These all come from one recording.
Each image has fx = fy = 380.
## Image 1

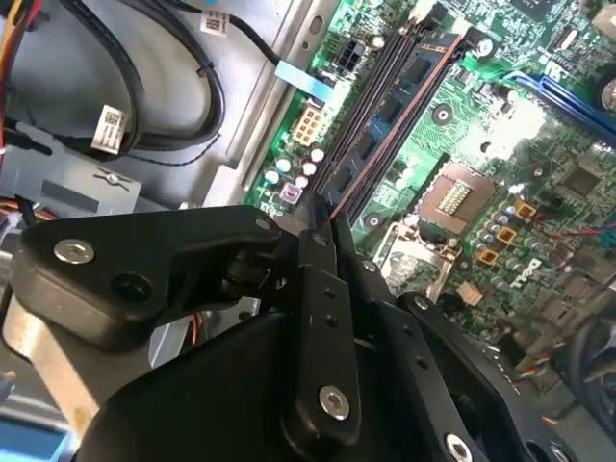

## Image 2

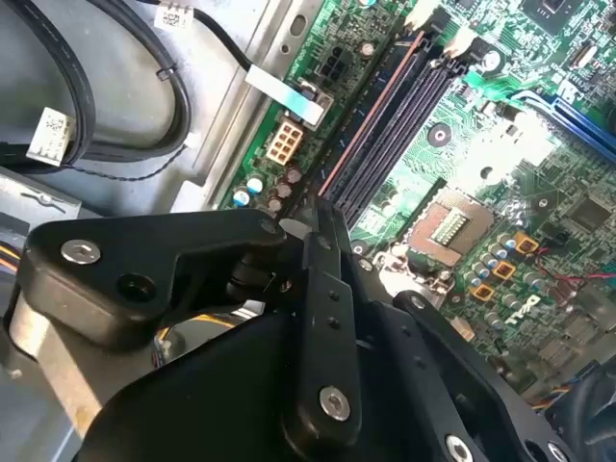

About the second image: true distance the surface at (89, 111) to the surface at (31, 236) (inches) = 5
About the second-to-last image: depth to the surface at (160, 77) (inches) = 9
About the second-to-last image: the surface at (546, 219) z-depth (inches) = 10
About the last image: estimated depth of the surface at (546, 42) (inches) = 7
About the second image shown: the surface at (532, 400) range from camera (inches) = 9
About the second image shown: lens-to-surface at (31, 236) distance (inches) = 3
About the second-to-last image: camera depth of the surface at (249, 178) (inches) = 9
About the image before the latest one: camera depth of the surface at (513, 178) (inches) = 9
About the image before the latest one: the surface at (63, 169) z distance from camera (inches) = 7
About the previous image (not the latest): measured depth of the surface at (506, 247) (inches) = 10
